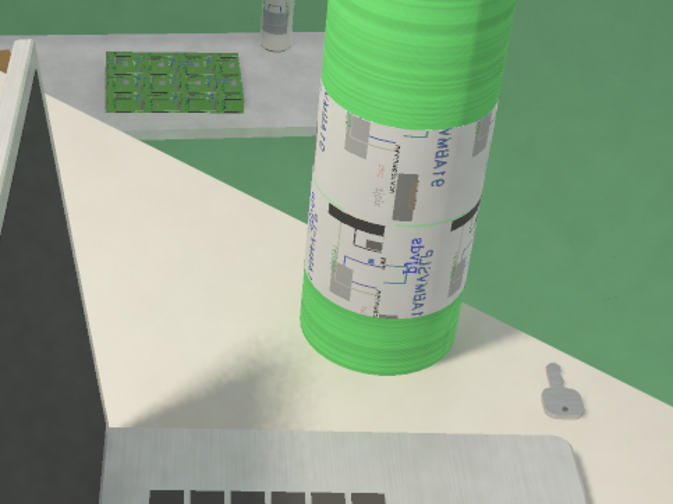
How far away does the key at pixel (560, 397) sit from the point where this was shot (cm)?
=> 73.8 centimetres.
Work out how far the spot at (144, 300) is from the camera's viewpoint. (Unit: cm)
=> 77.8 centimetres.
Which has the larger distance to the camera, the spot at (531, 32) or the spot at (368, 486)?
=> The spot at (531, 32).
